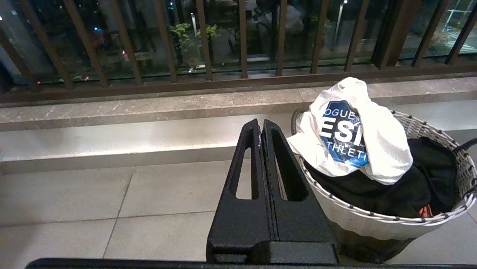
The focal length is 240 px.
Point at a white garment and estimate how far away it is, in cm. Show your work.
Pixel: (340, 152)
Endpoints: (313, 102), (397, 181)
Size in the image = √((397 - 313)² + (181 - 102)²) = 115 px
True size ≈ 25.4 cm
Depth = focal length × true size / size in the image = 240 × 25.4 / 115 = 53.0 cm
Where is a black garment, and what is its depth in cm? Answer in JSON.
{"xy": [426, 186], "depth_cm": 52.1}
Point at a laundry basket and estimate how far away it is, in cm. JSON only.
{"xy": [375, 234], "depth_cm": 51.1}
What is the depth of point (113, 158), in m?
1.009
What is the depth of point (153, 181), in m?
0.977
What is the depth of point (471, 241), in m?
0.740
